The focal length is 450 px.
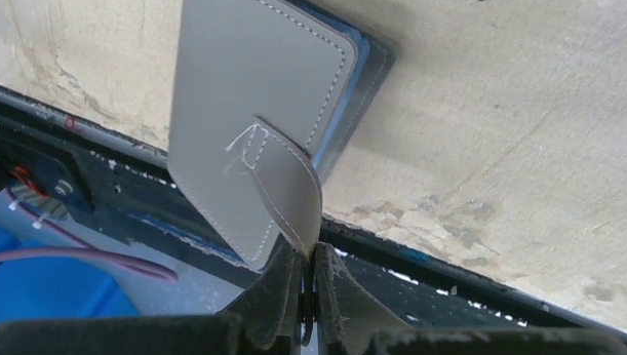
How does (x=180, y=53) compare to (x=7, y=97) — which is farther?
(x=7, y=97)

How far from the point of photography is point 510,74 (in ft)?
0.49

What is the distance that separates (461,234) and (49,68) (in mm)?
252

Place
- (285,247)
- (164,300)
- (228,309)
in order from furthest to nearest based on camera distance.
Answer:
(164,300) > (285,247) > (228,309)

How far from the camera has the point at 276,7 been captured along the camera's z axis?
0.14 m

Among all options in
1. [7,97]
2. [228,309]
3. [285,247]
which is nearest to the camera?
[228,309]

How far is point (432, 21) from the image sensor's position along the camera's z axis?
0.479 ft

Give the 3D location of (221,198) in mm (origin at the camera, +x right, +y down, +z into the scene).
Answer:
(-39, 9, 187)

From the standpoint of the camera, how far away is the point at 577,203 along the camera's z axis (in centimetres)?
17.7

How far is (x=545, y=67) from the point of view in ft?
0.47

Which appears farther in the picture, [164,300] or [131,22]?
[164,300]

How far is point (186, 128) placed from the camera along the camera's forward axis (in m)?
0.19

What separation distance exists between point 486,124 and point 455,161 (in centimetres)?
2.5

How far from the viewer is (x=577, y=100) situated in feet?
0.48

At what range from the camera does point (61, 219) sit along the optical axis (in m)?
0.43

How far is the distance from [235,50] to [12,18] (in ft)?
0.55

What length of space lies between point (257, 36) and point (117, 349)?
0.428 feet

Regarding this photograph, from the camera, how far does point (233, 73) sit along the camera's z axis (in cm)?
16.1

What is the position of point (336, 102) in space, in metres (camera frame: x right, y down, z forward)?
(0.007, -0.024, 0.139)

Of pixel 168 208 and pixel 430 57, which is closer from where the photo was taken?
pixel 430 57

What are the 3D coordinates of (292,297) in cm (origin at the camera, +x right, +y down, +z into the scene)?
(-0.4, 2.5, 9.2)

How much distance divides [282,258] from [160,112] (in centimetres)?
16.1

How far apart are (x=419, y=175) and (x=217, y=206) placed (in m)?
0.09
